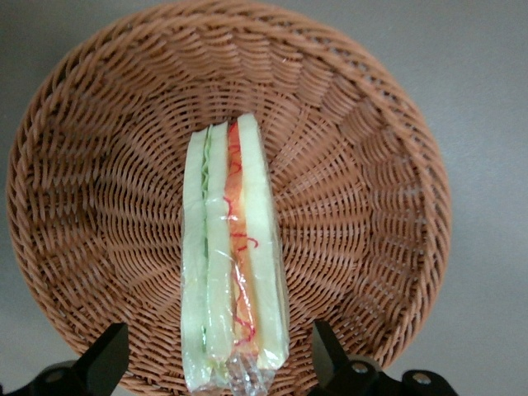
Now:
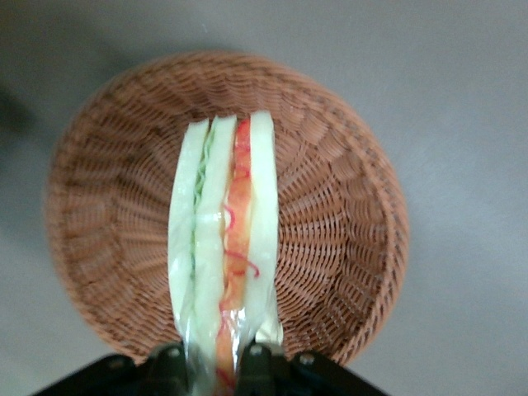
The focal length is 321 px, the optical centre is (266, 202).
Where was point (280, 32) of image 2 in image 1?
out of view
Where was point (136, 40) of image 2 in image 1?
[93, 18]
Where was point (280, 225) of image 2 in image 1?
[290, 208]
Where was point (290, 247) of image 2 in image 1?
[306, 231]
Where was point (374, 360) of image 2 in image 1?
[420, 351]
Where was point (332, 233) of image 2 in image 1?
[353, 207]
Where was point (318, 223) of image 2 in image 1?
[334, 199]
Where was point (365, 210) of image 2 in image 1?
[390, 173]
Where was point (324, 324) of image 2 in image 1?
[359, 317]
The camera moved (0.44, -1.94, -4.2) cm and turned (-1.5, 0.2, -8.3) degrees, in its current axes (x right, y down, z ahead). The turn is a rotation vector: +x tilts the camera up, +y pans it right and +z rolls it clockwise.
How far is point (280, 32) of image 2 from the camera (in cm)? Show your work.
In image 1: out of view, so can't triangulate
Depth ≈ 25.6 cm
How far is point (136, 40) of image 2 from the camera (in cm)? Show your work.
In image 1: (93, 18)
Lens distortion: small
With the camera's turn undone = (93, 18) rotated by (1.5, -0.2, 8.3) degrees = (118, -17)
Parallax in y = -17 − 40 = -57 px
Pixels from centre = -17 − 202 = -219 px
Depth = (focal length × move down − pixels from centre × move ahead) ÷ parallax = (321 × (-1.94) − (-219) × (-4.2)) ÷ (-57) = (-622.74 − 919.8) ÷ (-57) = -1542.54 ÷ (-57) = 27.1 cm
